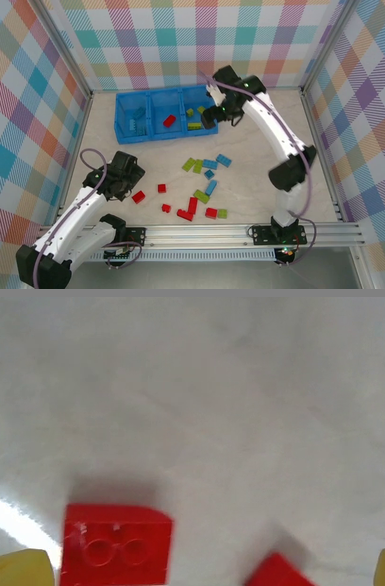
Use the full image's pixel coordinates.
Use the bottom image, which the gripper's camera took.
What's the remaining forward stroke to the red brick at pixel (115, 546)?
About 5.4 centimetres.

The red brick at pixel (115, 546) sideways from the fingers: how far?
Left: 4.2 centimetres.

